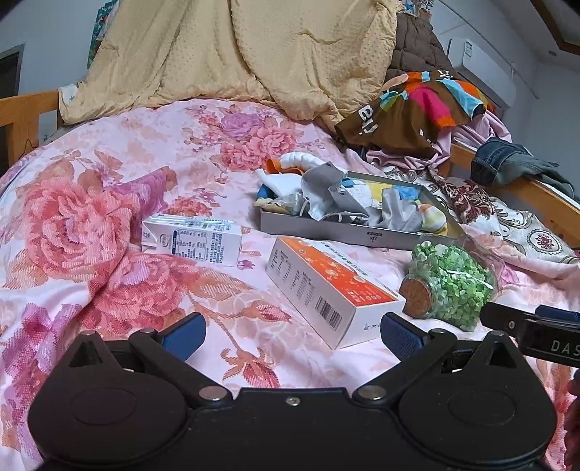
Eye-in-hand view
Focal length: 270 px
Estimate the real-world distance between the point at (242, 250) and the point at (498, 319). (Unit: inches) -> 10.6 in
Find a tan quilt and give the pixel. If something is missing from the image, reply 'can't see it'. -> (236, 54)
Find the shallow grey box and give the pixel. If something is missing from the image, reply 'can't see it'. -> (326, 232)
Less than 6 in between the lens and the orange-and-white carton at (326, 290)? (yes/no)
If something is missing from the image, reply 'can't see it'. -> no
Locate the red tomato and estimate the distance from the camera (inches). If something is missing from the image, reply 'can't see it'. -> can't see it
